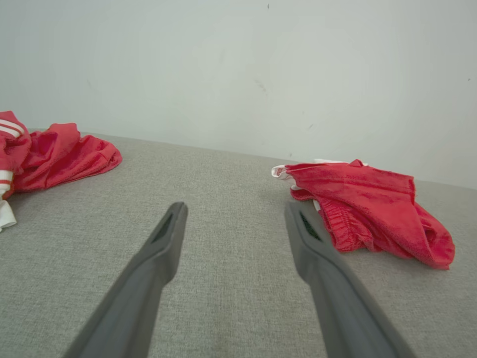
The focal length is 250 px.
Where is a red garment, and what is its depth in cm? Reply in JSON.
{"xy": [376, 219], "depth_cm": 22.1}
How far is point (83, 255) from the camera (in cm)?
19.7
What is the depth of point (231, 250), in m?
0.221
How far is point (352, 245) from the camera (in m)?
0.230
